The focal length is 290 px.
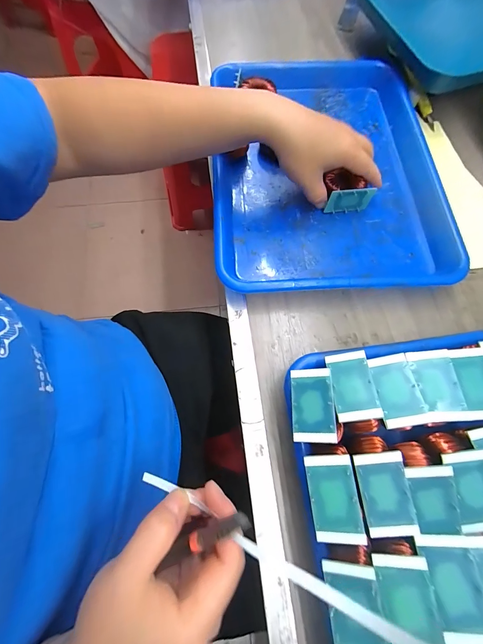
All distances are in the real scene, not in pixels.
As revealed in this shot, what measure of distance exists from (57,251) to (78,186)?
307 mm

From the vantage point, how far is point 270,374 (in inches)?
10.69

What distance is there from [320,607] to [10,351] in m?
0.273

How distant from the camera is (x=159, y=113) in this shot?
242 millimetres

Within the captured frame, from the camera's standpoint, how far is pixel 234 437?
0.348 metres

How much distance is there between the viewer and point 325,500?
19.8 cm

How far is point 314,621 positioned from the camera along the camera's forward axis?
0.716ft

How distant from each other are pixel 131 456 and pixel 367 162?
355mm

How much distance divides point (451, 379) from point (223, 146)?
10.89 inches

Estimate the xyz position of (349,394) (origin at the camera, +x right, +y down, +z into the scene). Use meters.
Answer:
(0.079, 0.052, 0.217)

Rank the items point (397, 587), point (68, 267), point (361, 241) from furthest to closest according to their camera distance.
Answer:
1. point (68, 267)
2. point (361, 241)
3. point (397, 587)

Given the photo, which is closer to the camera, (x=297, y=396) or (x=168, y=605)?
(x=168, y=605)

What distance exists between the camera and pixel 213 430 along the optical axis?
1.155 ft

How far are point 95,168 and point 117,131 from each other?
0.048m

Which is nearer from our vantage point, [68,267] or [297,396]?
[297,396]

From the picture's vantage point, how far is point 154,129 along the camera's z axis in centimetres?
25.3

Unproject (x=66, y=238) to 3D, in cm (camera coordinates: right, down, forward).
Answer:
(-69.0, -33.2, 112.1)

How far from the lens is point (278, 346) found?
0.282 m

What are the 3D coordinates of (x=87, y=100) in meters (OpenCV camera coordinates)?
(-0.131, -0.189, 0.236)

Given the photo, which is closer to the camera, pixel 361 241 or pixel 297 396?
pixel 297 396

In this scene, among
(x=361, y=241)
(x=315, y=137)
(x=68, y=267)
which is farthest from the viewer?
(x=68, y=267)

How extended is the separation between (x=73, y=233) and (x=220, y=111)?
3.624 feet

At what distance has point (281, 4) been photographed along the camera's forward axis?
1.560ft
